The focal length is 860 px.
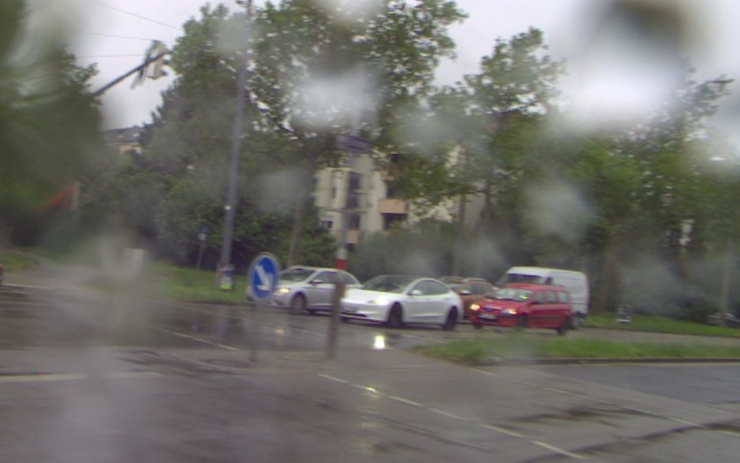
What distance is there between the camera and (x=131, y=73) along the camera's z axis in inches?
823

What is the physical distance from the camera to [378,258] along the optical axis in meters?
60.1

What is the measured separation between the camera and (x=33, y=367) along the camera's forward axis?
28.2ft

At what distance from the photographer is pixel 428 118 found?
137 ft

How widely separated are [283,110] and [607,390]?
2391 centimetres

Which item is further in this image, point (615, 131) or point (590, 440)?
point (615, 131)

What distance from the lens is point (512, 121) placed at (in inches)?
1727

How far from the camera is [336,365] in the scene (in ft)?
41.5

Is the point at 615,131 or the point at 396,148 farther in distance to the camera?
the point at 615,131

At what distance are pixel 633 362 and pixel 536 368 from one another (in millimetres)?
4851

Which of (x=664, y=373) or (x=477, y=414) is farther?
(x=664, y=373)

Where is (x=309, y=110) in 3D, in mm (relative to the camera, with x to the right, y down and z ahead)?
(-2570, -4751, 35471)

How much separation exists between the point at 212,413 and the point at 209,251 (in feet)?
153

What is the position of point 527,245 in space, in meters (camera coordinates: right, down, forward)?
(11.20, 1.06, 66.07)

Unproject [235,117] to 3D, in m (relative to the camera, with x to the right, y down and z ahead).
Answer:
(-5.22, -4.20, 32.67)

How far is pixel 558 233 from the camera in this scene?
55024 millimetres

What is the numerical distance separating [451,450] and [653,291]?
8120cm

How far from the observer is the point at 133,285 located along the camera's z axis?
27674mm

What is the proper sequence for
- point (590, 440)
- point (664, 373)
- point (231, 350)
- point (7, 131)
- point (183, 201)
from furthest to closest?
1. point (183, 201)
2. point (7, 131)
3. point (664, 373)
4. point (231, 350)
5. point (590, 440)

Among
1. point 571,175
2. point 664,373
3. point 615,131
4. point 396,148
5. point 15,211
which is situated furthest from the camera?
point 15,211

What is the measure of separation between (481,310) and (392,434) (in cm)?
2079

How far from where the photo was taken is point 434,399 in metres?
10.6

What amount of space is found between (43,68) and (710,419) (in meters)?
28.5
